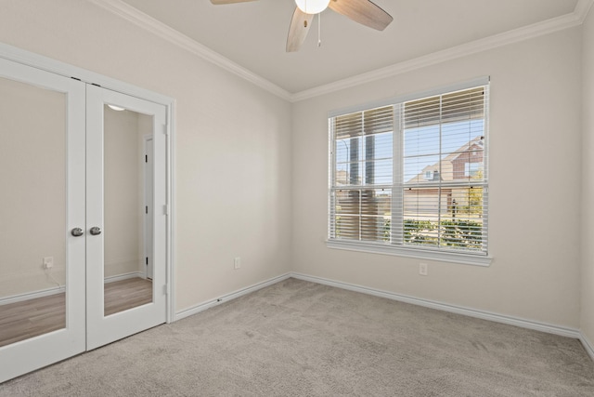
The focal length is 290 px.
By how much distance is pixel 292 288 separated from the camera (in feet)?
12.4

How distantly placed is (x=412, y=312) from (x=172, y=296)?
2.44 metres

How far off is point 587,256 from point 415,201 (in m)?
1.46

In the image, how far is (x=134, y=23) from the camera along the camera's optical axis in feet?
8.05

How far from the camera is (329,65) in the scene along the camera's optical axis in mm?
3344

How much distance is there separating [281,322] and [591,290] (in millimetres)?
2523

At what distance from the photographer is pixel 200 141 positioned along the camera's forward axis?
9.92 feet

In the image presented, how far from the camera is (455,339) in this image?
2438 millimetres

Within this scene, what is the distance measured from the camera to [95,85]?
2.25 m

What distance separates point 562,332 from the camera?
8.23 ft

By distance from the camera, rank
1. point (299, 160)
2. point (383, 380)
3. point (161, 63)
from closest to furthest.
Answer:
point (383, 380)
point (161, 63)
point (299, 160)

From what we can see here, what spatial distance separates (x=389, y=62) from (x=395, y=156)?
107cm

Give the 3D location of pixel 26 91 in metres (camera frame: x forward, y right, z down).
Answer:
(1.95, -1.84, -0.72)

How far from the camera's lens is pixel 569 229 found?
248cm

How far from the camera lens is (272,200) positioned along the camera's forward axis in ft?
13.2

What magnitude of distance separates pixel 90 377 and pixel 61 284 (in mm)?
688

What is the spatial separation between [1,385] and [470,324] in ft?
11.9

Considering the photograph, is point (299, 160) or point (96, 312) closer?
point (96, 312)

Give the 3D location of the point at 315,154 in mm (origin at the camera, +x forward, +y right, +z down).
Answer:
(4078, 257, -620)

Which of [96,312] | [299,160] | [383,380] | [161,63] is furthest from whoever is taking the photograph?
[299,160]

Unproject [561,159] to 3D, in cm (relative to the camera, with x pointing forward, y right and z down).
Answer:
(251, 231, -34)

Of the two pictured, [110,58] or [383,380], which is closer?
[383,380]
